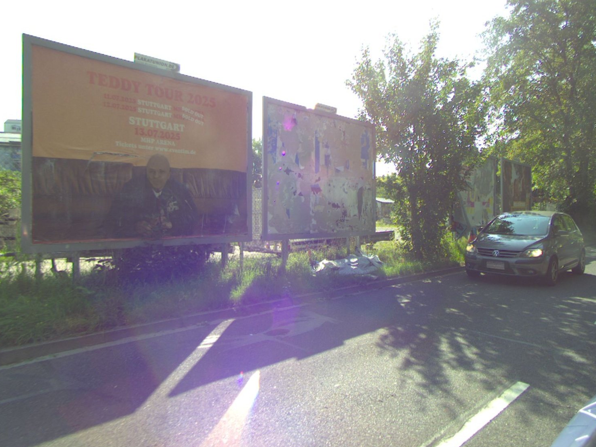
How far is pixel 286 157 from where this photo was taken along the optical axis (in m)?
8.27

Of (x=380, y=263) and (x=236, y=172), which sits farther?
(x=380, y=263)

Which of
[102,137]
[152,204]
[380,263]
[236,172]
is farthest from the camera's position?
[380,263]

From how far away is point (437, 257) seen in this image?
11.5 metres

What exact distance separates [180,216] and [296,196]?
2.77 metres

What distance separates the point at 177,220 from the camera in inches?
256

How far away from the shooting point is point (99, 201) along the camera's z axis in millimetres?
5639

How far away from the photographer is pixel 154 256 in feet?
20.4

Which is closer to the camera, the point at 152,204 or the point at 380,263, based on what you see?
the point at 152,204

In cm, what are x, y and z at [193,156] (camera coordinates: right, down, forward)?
(-179, -111, 673)

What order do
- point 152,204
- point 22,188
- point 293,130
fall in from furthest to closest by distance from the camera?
point 293,130, point 152,204, point 22,188

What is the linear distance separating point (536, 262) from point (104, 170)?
8391 millimetres

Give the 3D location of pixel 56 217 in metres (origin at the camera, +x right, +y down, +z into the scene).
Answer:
(-3.29, -0.08, 5.26)

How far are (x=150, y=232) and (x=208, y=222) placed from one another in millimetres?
1222

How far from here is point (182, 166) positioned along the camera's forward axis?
21.6ft

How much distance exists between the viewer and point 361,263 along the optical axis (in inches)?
366

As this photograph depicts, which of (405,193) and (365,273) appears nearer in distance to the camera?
(365,273)

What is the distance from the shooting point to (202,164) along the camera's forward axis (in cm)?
686

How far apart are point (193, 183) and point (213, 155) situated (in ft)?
2.11

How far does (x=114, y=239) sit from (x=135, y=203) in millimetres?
599

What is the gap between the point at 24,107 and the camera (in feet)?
16.0

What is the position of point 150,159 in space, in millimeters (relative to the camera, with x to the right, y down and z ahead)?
(-2338, -980, 6175)

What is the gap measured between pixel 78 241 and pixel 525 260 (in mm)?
8494
